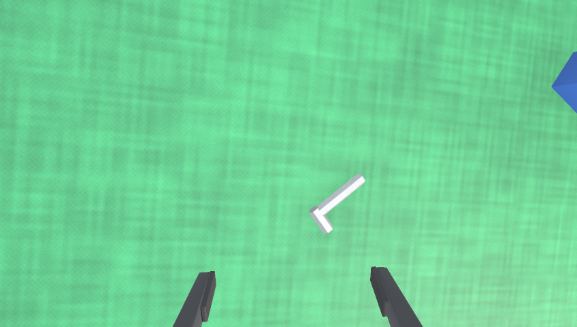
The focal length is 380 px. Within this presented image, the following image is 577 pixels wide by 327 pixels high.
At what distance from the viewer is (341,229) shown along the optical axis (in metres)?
0.224

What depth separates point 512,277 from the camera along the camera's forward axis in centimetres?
25.9

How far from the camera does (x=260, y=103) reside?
207 millimetres

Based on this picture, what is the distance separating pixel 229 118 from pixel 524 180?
201 mm

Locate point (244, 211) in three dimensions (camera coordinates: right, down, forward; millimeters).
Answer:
(-24, 26, 209)

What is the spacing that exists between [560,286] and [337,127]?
20.3 cm

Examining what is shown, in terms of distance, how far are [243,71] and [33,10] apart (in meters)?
0.100

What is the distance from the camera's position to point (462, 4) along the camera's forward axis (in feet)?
0.774

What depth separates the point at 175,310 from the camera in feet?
0.664

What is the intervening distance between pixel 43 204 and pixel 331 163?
14.8 cm

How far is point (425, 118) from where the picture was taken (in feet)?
0.768

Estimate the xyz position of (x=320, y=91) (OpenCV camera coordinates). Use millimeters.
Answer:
(18, -41, 216)

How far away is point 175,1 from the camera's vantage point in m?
0.193

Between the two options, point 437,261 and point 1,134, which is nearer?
point 1,134

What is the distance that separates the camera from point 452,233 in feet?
0.801

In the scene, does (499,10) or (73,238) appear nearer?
(73,238)

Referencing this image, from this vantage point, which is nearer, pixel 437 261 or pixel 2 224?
pixel 2 224
